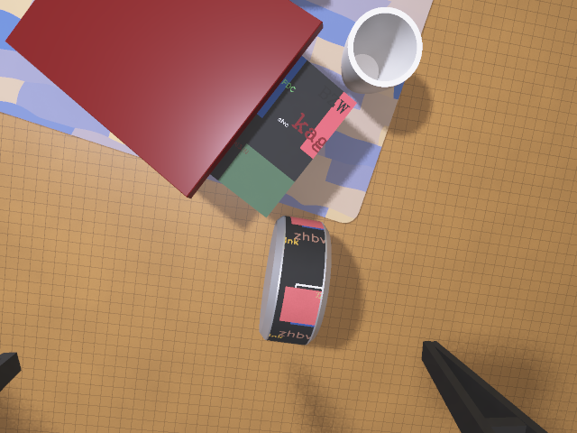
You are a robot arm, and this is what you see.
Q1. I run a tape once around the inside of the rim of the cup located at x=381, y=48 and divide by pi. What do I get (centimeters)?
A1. 4

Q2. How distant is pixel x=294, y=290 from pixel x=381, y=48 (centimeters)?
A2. 18

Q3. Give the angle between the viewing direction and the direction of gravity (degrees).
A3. 8

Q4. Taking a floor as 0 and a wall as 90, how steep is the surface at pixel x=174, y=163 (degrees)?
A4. 19

